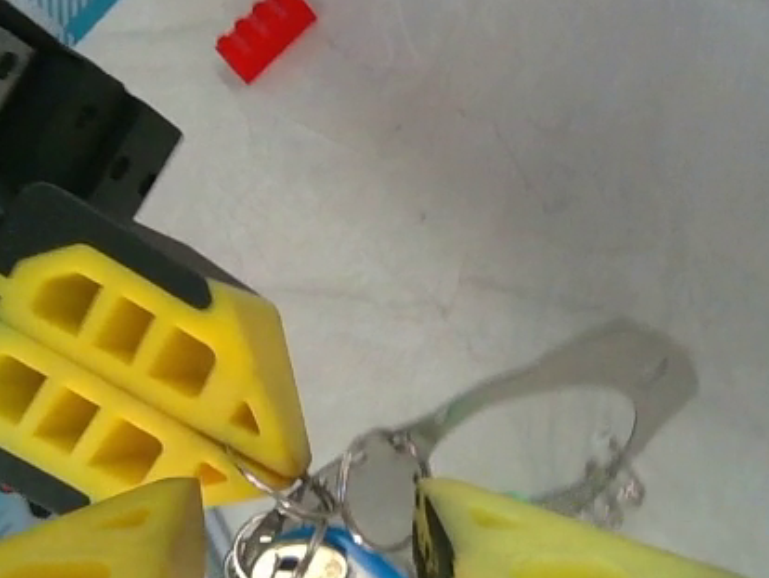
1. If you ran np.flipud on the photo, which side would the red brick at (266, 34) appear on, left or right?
Left.
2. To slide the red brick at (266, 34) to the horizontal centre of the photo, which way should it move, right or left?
Right.
